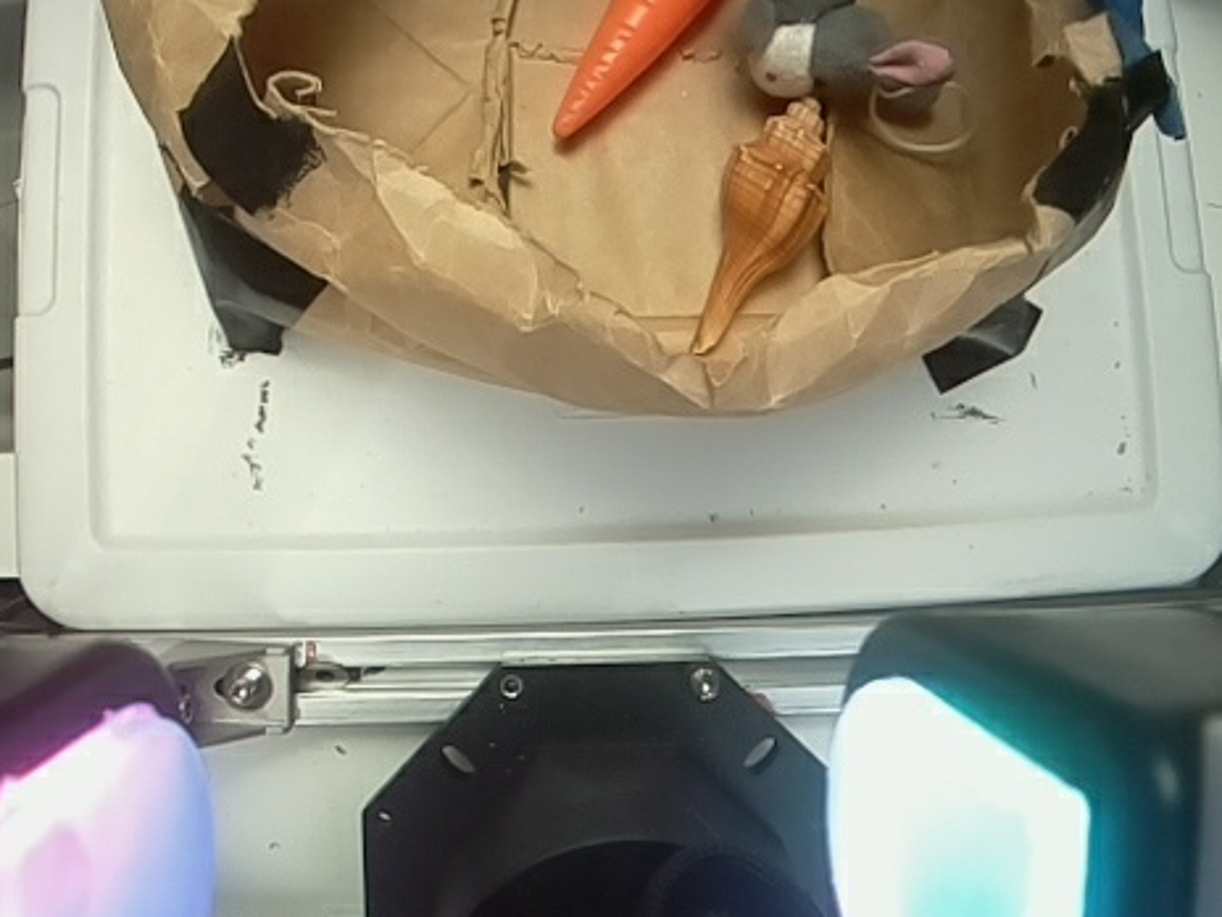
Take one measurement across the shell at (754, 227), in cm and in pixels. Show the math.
Real size ~ 2.7 cm
Edge pixels: (723, 221), (811, 238)
Size in the image = sqrt((811 - 723)**2 + (238 - 221)**2) = 90 px
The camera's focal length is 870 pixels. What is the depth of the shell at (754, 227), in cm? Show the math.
Depth = focal length * real size / size in the image = 870 * 2.7 / 90 = 26.1 cm
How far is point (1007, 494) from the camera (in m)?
0.275
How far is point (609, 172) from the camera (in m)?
0.284
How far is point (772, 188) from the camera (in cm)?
25.4
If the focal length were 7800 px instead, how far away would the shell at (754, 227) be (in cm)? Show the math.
Depth = focal length * real size / size in the image = 7800 * 2.7 / 90 = 234.0 cm
